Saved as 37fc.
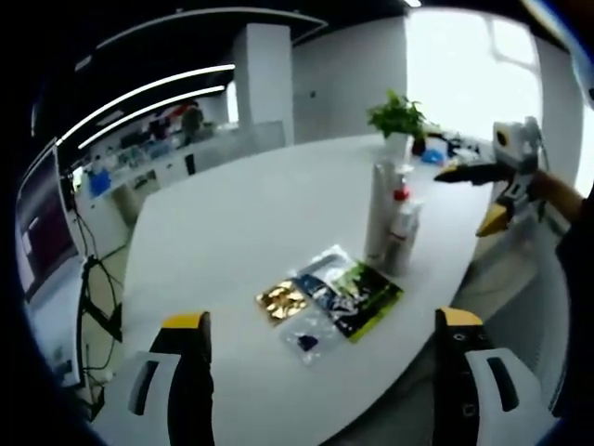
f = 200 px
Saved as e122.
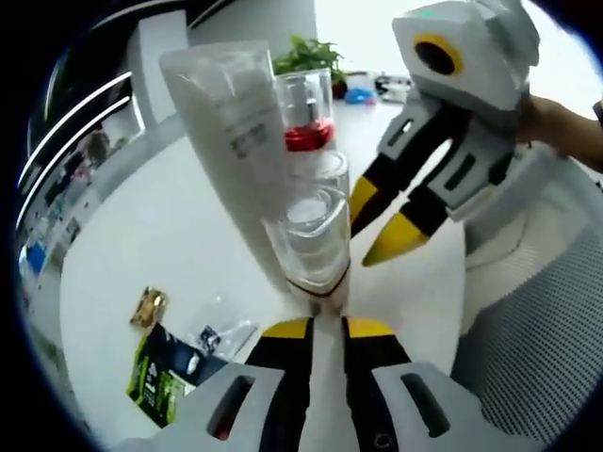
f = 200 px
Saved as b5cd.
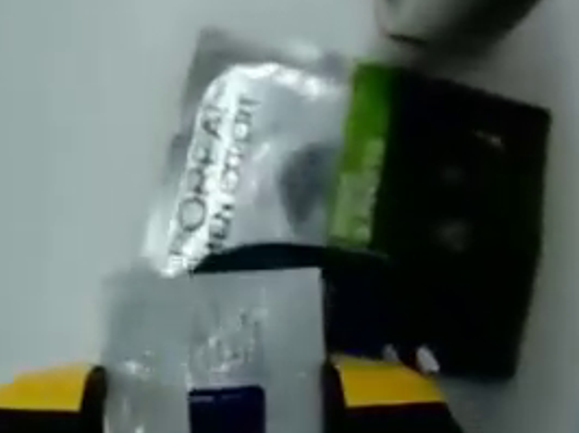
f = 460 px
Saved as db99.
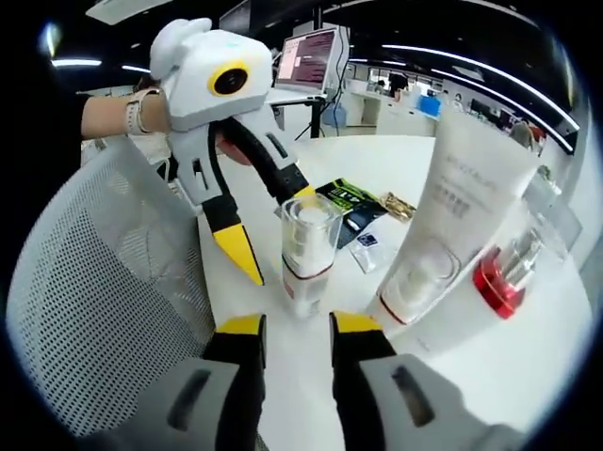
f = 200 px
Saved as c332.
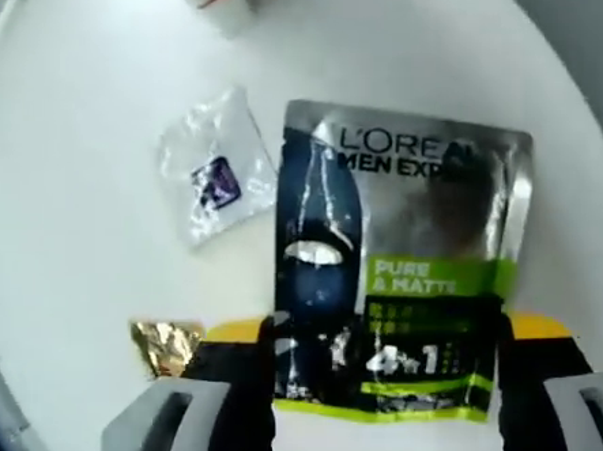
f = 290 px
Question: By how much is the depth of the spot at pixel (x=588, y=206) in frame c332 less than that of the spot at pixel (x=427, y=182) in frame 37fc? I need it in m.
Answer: 0.547

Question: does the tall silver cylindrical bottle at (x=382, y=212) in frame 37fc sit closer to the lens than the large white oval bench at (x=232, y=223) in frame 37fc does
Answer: Yes.

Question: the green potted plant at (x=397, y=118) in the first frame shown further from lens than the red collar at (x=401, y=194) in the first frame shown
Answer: Yes.

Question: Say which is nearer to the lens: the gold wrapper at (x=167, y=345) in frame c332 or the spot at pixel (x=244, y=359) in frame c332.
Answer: spot at pixel (x=244, y=359) in frame c332

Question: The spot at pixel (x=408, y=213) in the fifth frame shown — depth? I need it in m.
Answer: 0.109

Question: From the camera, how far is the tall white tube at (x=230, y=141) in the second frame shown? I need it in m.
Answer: 0.063

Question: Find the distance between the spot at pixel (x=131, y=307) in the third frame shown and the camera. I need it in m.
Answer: 0.130

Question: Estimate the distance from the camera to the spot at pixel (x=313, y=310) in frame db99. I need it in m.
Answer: 0.169

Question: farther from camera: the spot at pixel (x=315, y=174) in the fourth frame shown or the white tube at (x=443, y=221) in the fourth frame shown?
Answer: spot at pixel (x=315, y=174) in the fourth frame shown

